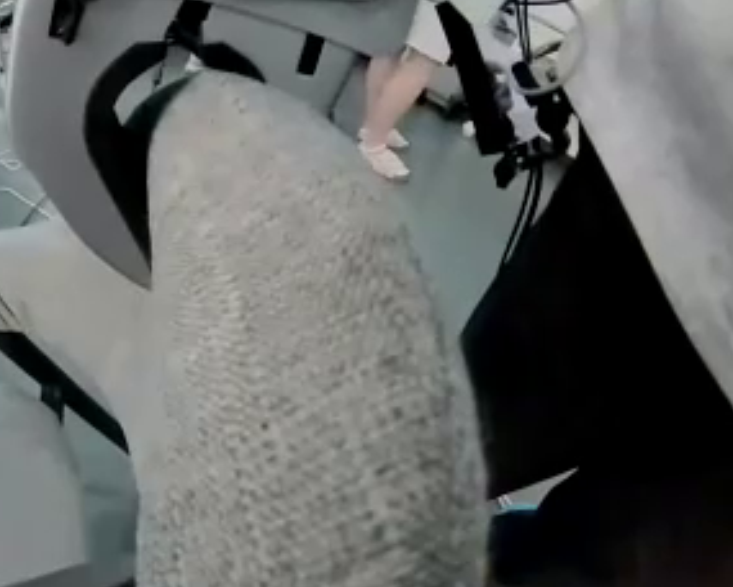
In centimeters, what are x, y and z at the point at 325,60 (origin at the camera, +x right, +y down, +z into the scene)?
(-1.0, -8.1, 12.9)

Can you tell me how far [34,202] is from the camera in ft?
3.54

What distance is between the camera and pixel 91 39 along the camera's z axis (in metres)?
0.09

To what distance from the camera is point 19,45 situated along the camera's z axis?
0.08 m

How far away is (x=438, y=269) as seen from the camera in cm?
140.9

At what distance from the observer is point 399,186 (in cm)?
168.4

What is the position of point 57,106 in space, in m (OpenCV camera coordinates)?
(-0.087, -0.062, 0.089)

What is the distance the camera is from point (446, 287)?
4.448 ft

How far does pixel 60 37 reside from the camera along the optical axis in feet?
0.27

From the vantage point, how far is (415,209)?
5.237ft

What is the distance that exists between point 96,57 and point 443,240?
148.2cm
